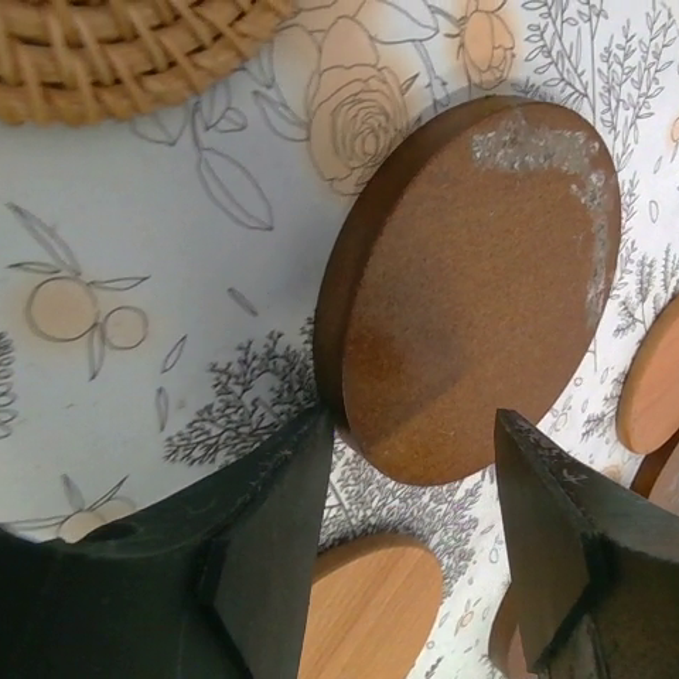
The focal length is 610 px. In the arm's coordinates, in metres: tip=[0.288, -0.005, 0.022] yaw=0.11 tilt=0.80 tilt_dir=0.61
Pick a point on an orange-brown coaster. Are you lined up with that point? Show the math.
Orange-brown coaster: at (466, 289)
Where the gripper would land if lowered straight down: (394, 413)
Offset right in the image: about 0.023 m
Offset up in the image: about 0.028 m
Image right, in the arm's axes = (cos(yaw), sin(yaw)) = (cos(0.11), sin(0.11)) = (0.994, 0.110)
Image up, in the arm's axes = (-sin(yaw), cos(yaw)) = (-0.110, 0.994)
Move = offset right * image right + offset up * image up = 0.023 * (0.994, 0.110) + 0.028 * (-0.110, 0.994) = (0.020, 0.030) m
Target = tip + move = (0.288, -0.005) + (0.020, 0.030) = (0.308, 0.025) m
Length of the move = sqrt(0.020^2 + 0.030^2) = 0.036 m
Lined up (within 0.02 m)? 0.036 >= 0.02, so no
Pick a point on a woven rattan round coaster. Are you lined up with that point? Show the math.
Woven rattan round coaster: at (78, 62)
Where the gripper would land if lowered straight down: (394, 413)
Offset right in the image: about -0.051 m
Offset up in the image: about 0.083 m
Image right, in the arm's axes = (cos(yaw), sin(yaw)) = (cos(0.11), sin(0.11)) = (0.994, 0.110)
Image up, in the arm's axes = (-sin(yaw), cos(yaw)) = (-0.110, 0.994)
Move = offset right * image right + offset up * image up = -0.051 * (0.994, 0.110) + 0.083 * (-0.110, 0.994) = (-0.060, 0.077) m
Target = tip + move = (0.288, -0.005) + (-0.060, 0.077) = (0.228, 0.072) m
Length of the move = sqrt((-0.060)^2 + 0.077^2) = 0.098 m
Lined up (within 0.02 m)? 0.098 >= 0.02, so no
